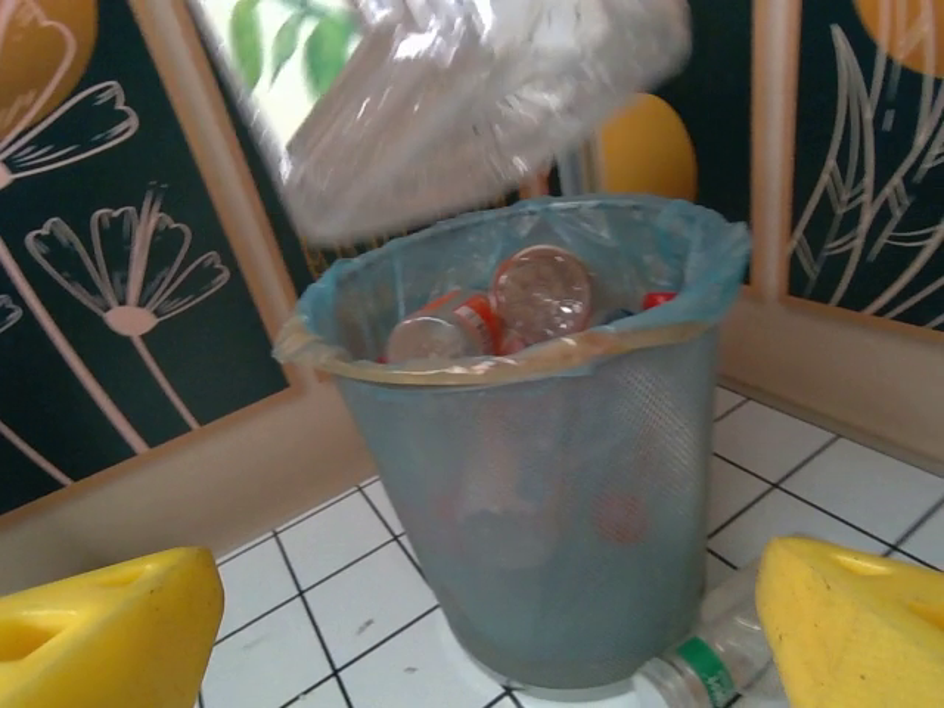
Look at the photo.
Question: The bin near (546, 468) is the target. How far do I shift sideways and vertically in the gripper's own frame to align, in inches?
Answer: Move 1.3in right and 4.1in down.

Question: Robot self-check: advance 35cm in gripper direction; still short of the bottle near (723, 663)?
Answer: no

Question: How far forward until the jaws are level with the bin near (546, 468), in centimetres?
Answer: About 16.6cm.

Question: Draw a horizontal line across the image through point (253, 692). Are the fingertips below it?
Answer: No.

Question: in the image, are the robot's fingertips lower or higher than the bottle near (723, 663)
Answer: The robot's fingertips are higher in the image.

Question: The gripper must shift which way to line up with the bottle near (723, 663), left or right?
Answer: Right, that's it.

